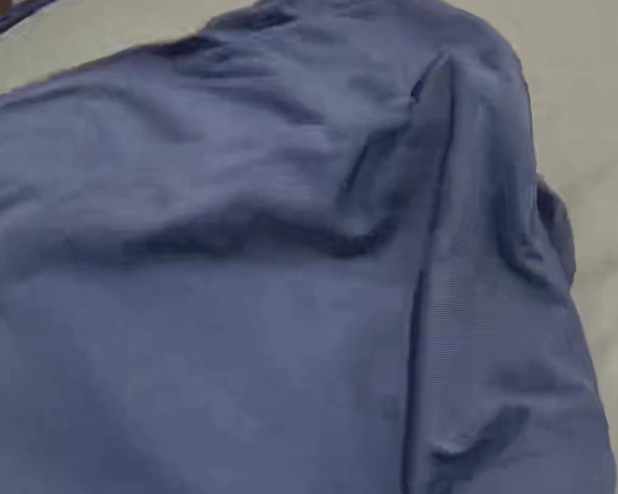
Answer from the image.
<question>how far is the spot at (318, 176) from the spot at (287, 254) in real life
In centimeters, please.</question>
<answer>About 5.1 cm apart.</answer>
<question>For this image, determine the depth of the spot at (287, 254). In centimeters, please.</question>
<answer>I'd estimate 23.1 cm.</answer>
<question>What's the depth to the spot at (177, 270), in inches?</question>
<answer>About 9.5 in from the camera.</answer>
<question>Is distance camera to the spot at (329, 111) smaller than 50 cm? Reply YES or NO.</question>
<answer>YES</answer>
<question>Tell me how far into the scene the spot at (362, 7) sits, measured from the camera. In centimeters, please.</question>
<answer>The spot at (362, 7) sits about 38.0 cm away.</answer>
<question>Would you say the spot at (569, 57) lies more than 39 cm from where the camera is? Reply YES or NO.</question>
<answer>NO</answer>
